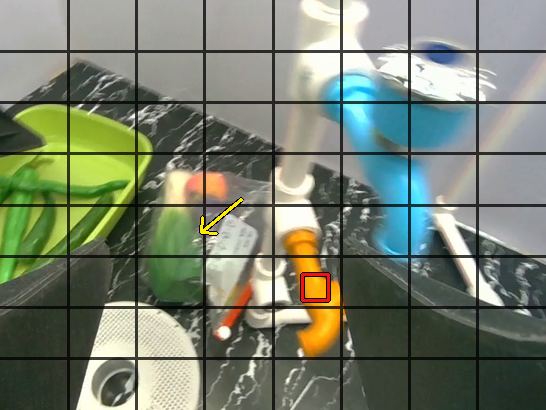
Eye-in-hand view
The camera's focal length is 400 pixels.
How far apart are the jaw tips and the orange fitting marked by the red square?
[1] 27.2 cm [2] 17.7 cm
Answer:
2
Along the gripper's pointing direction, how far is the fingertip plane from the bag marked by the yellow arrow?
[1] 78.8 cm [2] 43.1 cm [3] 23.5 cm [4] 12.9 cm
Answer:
3
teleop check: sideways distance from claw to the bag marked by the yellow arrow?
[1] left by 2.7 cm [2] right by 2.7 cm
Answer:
1
